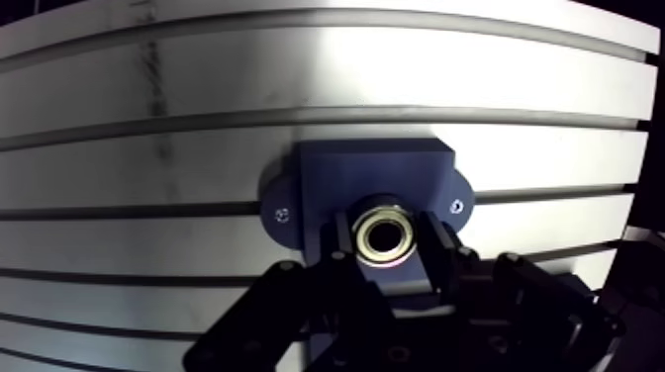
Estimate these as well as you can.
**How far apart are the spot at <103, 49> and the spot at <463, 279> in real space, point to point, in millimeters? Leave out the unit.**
197

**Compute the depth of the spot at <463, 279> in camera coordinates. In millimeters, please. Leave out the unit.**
112

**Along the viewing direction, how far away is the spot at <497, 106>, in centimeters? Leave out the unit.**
19.1

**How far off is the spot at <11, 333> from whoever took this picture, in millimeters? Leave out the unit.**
244

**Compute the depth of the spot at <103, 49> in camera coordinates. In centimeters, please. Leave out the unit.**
16.7

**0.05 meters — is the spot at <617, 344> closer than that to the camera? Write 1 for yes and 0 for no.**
0

